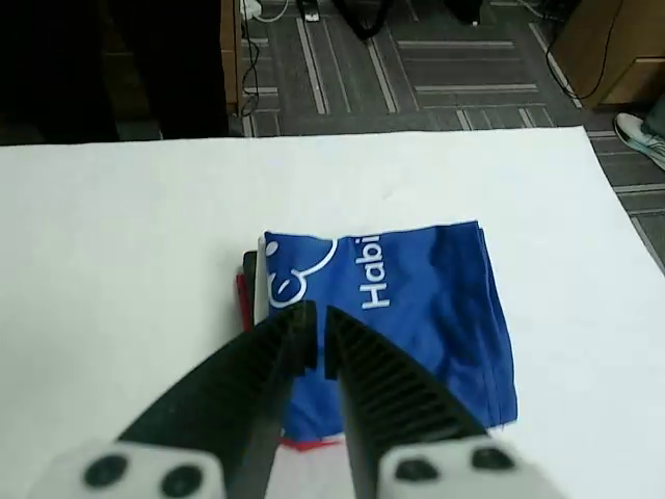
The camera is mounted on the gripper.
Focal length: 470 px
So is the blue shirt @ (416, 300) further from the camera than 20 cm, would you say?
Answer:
Yes
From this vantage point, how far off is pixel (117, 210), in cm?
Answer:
Approximately 41 cm
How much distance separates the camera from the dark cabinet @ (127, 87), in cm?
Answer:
Approximately 123 cm
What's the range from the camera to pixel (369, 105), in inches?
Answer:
Approximately 57 in
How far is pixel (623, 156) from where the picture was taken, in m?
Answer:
Approximately 1.49 m
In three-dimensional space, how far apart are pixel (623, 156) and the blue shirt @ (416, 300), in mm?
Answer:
Approximately 1464 mm
